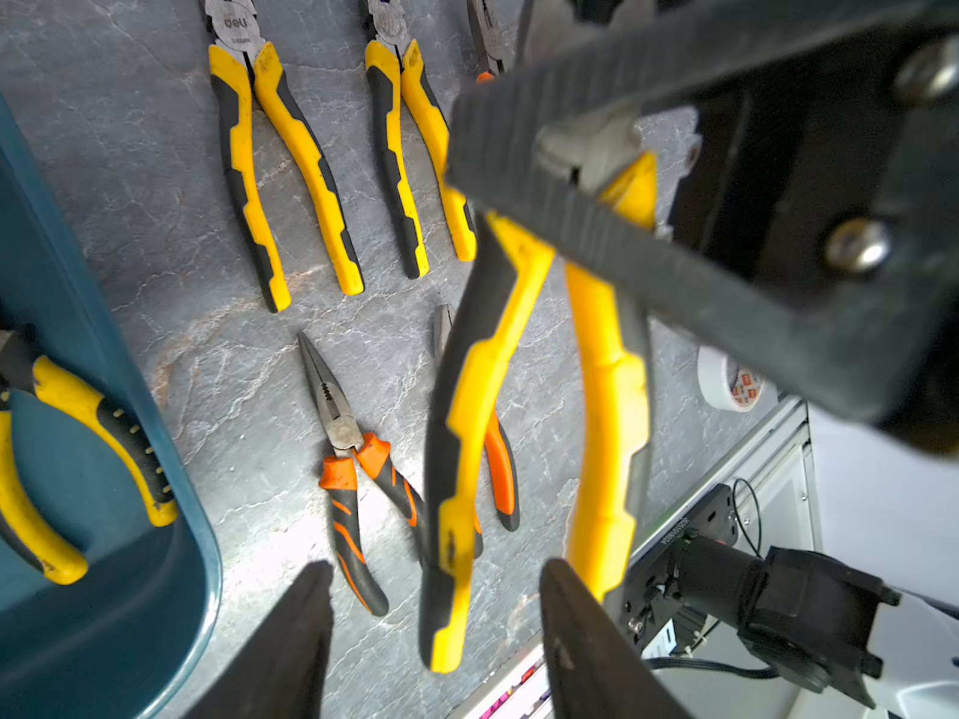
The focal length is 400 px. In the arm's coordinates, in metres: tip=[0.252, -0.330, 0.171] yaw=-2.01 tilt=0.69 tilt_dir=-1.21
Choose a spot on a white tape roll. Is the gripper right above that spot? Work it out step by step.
White tape roll: at (732, 385)
Going straight down, the gripper lands at: (428, 582)
Offset right in the image ≈ 0.422 m
Offset up in the image ≈ 0.021 m
Image right, in the arm's axes = (cos(yaw), sin(yaw)) = (cos(-2.01), sin(-2.01)) = (-0.425, -0.905)
Image up, in the arm's axes = (-sin(yaw), cos(yaw)) = (0.905, -0.425)
Move = offset right * image right + offset up * image up = 0.422 * (-0.425, -0.905) + 0.021 * (0.905, -0.425) = (-0.160, -0.391) m
Goal = tip + move = (0.252, -0.330) + (-0.160, -0.391) = (0.092, -0.721) m
Distance to move = sqrt((-0.160)^2 + (-0.391)^2) = 0.422 m
Lined up (within 0.02 m)? 0.422 >= 0.02, so no
